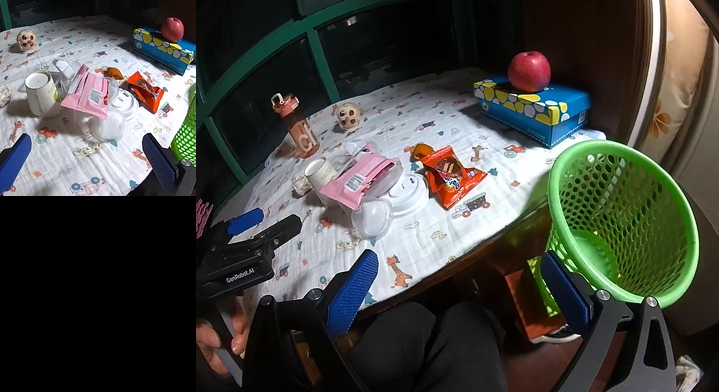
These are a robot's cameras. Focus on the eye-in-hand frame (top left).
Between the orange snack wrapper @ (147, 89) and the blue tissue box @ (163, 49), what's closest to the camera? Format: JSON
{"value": "orange snack wrapper"}
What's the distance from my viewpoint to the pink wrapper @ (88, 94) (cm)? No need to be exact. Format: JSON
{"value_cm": 24}
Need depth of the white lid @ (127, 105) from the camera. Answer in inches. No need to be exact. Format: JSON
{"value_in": 11}
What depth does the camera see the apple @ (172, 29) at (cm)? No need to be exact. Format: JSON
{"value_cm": 33}
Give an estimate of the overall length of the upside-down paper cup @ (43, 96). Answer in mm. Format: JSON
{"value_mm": 103}
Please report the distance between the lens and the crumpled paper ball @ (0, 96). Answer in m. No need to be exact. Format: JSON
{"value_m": 0.28}
